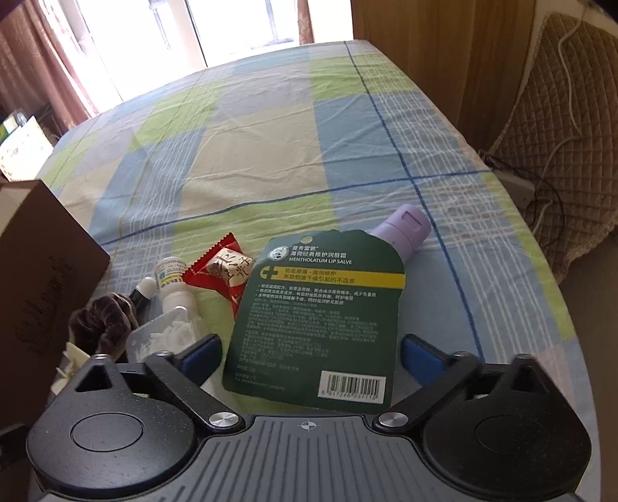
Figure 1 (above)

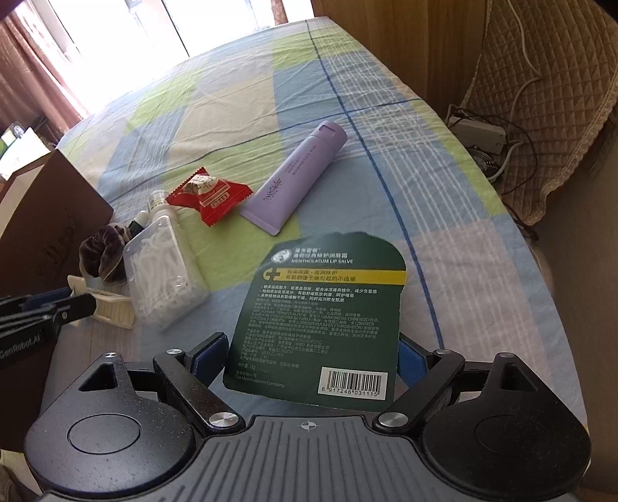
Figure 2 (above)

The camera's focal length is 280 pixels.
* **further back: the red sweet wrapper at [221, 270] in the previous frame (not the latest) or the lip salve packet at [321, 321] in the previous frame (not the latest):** The red sweet wrapper
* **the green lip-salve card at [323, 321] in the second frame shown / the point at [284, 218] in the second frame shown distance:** 11 centimeters
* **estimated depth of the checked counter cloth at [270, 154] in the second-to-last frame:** 29 centimeters
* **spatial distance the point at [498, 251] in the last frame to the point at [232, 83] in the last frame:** 43 centimeters
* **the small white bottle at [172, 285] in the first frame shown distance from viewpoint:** 19 centimeters
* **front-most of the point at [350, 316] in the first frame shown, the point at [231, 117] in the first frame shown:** The point at [350, 316] in the first frame shown
